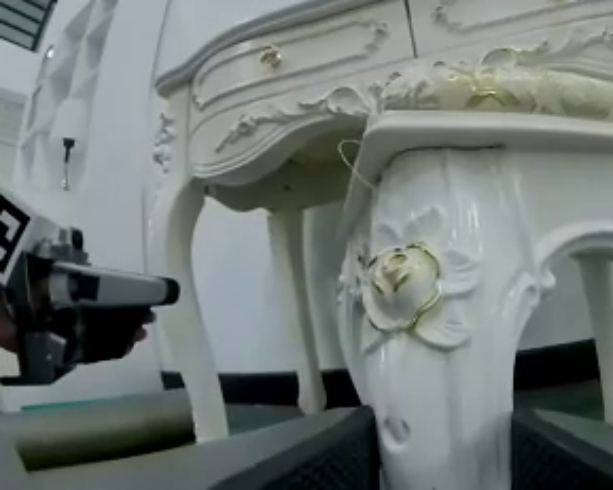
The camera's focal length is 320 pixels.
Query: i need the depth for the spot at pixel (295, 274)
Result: ~845 mm
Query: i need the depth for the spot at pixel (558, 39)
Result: ~254 mm
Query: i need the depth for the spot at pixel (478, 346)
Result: ~84 mm
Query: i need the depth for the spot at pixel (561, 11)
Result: ~253 mm
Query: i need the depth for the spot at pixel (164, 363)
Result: ~1240 mm
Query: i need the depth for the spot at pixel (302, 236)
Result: ~876 mm
